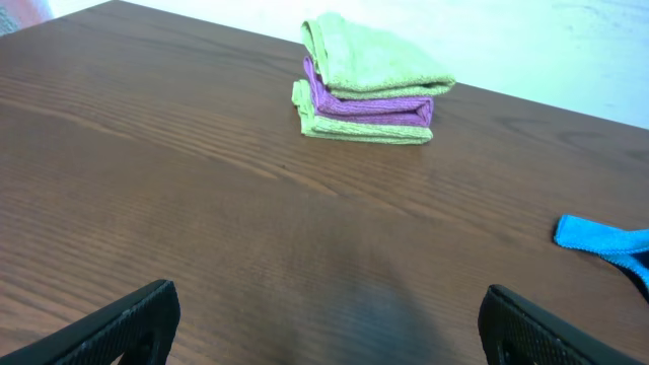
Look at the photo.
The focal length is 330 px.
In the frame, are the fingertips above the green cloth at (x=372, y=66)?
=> Nope.
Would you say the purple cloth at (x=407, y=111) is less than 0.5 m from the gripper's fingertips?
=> yep
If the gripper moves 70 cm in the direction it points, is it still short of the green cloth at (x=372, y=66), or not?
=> nope
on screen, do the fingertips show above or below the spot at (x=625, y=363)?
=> The fingertips appear above the spot at (x=625, y=363) in the shot.
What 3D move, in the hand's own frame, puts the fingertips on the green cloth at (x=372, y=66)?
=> It's 4.9 cm right, 2.9 cm up and 30.0 cm forward in the gripper's frame.
